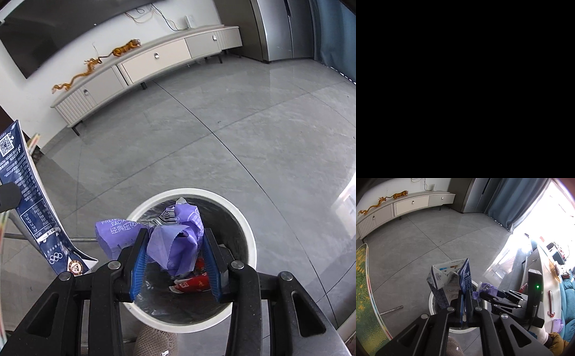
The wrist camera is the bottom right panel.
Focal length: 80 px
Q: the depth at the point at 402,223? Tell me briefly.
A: Maybe 862 mm.
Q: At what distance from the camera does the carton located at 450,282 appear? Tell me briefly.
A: Maybe 132 mm.
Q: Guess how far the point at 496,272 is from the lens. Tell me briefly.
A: That's 843 mm.
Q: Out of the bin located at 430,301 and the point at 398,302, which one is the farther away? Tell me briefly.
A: The point at 398,302 is further.
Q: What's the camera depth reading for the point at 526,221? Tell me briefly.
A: 1341 mm or so.
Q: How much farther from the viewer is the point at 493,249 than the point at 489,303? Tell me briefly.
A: Depth difference is 409 mm.
